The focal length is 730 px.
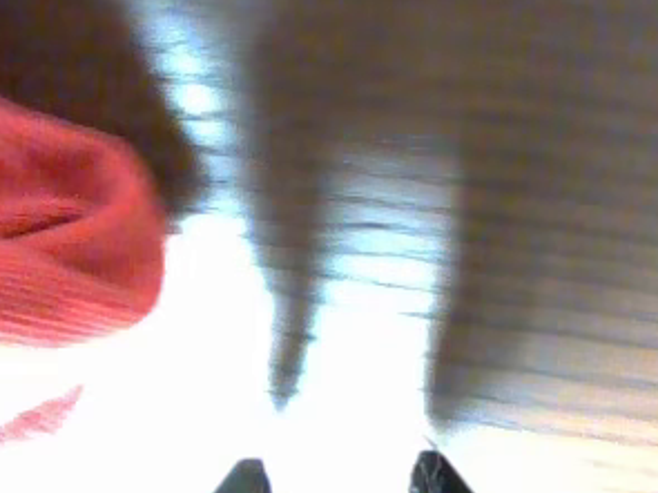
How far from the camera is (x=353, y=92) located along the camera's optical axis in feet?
0.266

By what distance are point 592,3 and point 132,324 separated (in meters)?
0.062

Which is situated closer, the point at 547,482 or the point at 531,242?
the point at 531,242

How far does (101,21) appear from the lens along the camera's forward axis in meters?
0.078

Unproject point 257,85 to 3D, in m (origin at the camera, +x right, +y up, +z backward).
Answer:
(-0.008, 0.018, -0.081)

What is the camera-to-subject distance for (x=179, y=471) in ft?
0.367

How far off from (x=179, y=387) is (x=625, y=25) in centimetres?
7.4

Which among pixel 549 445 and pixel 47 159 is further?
pixel 549 445

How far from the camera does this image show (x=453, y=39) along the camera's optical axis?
0.254ft

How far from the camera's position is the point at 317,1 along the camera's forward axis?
0.251 ft

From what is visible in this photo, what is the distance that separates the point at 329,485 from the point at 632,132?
6.8 cm

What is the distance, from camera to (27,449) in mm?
103

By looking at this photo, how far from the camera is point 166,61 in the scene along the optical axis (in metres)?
0.080

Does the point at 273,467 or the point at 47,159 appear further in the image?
the point at 273,467

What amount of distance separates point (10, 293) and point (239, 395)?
0.037m

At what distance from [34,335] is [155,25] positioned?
0.121ft

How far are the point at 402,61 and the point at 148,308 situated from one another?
41mm

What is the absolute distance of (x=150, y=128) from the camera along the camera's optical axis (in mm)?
84

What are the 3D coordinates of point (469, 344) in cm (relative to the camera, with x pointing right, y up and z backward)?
(1.9, -1.3, -9.7)

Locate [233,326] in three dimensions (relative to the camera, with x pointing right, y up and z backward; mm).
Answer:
(-13, -11, -98)

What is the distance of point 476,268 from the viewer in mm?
91
